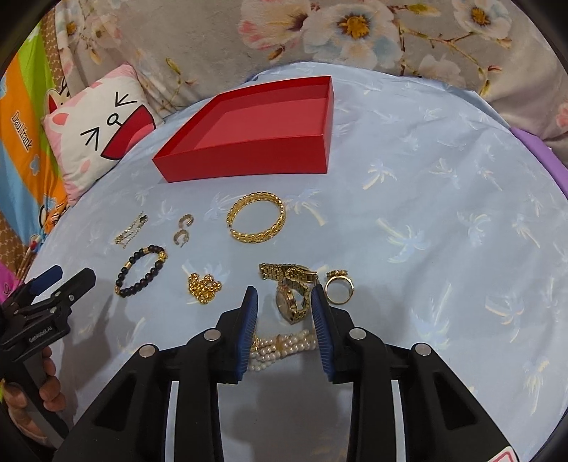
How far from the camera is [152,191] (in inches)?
11.59

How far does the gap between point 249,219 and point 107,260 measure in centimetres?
20.6

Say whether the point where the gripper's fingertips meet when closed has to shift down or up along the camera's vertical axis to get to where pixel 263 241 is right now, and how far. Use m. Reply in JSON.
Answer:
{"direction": "up", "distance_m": 0.035}

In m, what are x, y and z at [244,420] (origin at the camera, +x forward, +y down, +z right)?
(0.102, 0.114, -0.026)

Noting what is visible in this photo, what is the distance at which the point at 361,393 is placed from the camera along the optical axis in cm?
5.0

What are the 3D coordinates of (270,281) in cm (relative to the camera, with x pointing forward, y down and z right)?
(16.4, 3.2, -1.1)

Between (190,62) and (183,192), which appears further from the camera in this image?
(190,62)

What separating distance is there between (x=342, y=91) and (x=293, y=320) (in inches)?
16.15

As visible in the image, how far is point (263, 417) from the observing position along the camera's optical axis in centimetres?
10.2

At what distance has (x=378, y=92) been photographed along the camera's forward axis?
32.0 cm

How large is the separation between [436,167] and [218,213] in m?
0.260

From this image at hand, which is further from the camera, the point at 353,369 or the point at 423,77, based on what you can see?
the point at 423,77

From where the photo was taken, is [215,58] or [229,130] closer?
[229,130]

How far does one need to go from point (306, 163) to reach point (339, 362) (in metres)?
0.202

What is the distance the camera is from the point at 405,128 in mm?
271

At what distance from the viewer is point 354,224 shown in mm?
182

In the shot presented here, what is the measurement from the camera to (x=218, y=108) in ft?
1.288

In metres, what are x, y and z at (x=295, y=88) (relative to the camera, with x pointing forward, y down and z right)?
(0.352, -0.290, 0.020)

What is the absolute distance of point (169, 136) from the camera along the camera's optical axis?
1.400 feet

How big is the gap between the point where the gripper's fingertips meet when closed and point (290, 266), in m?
0.033

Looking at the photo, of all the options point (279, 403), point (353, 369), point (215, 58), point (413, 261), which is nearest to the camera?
point (353, 369)

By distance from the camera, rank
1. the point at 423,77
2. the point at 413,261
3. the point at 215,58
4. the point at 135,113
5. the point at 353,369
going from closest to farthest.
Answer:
the point at 353,369 < the point at 413,261 < the point at 423,77 < the point at 215,58 < the point at 135,113

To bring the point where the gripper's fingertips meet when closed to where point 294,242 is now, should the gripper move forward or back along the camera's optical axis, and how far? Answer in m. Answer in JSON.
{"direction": "forward", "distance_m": 0.054}

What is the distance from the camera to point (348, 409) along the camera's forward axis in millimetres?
97

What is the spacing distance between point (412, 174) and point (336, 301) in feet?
0.558

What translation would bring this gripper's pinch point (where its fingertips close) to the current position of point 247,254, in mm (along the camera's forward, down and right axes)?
(55, -23, -34)

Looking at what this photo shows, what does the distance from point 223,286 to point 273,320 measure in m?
0.052
